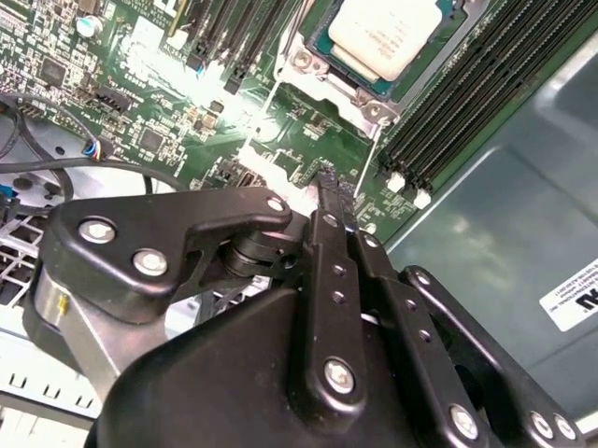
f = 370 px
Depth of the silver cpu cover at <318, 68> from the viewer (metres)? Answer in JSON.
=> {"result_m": 0.189}
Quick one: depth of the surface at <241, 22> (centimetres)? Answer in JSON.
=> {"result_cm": 17.8}
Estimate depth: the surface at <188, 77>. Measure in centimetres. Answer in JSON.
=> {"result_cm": 19.6}
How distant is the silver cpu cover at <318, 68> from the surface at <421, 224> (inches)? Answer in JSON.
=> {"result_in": 4.5}
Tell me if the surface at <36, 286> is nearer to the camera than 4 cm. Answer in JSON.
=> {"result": false}
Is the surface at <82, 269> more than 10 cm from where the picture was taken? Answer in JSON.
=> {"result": false}
